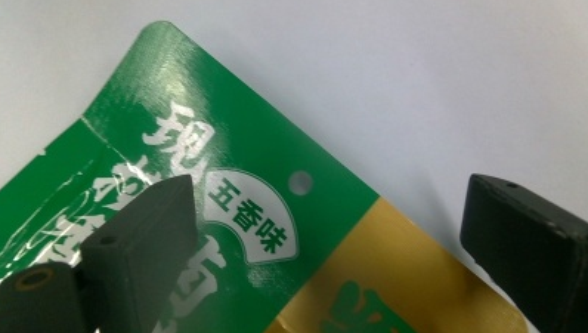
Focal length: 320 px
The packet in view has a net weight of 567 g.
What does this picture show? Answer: It shows a close view of a green and gold packet printed with Chinese characters, on a pale surface with a dark gripper finger at either side.
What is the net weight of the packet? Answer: The packet's net weight is 567 g.
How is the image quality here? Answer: The picture is a little soft and grainy, but the larger printing is still readable.
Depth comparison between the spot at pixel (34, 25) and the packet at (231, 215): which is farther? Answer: the spot at pixel (34, 25)
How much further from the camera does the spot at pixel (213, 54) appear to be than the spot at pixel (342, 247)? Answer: ~4 centimetres
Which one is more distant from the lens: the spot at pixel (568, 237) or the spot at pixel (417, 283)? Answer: the spot at pixel (417, 283)
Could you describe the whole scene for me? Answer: A shiny green and gold packet with white Chinese lettering lies on a plain, pale surface. Two dark gripper fingers reach in from the left and right edges of the view, with the left one covering part of the packet.
